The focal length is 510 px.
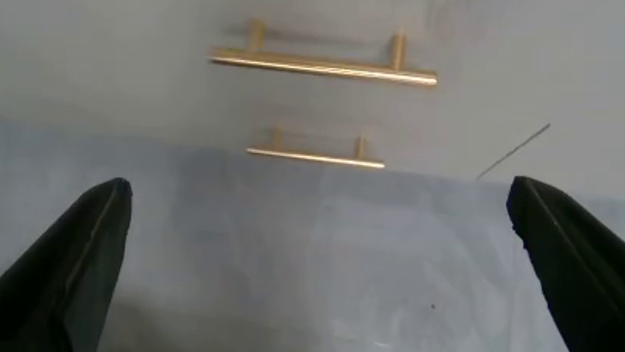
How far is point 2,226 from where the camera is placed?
2.419ft

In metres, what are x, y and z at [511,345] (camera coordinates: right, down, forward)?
(0.287, 0.246, 0.732)

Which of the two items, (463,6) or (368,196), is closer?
(463,6)

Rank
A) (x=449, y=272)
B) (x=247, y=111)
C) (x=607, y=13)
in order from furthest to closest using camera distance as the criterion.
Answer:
1. (x=449, y=272)
2. (x=247, y=111)
3. (x=607, y=13)

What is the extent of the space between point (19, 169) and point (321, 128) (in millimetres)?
508

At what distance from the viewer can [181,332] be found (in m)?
0.722

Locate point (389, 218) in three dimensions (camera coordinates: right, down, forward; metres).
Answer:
(0.111, 0.063, 0.739)

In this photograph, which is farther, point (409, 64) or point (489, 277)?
point (489, 277)

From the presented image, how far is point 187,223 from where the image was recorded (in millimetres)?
737

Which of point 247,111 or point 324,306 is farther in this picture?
point 324,306

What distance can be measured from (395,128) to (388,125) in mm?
12

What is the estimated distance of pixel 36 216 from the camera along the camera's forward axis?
738 millimetres

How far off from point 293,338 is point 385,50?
19.11 inches

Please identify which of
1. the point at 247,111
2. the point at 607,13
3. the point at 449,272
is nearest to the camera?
the point at 607,13

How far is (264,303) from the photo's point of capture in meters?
0.735

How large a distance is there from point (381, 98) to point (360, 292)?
0.367 metres

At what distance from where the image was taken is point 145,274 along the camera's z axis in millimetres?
725

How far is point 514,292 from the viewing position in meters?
0.722

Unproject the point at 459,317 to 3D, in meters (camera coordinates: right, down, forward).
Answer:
(0.212, 0.207, 0.734)

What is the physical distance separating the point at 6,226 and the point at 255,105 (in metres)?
0.488

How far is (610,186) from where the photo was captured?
642 mm

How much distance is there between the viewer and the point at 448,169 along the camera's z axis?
2.111ft

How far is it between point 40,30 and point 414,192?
0.520 meters
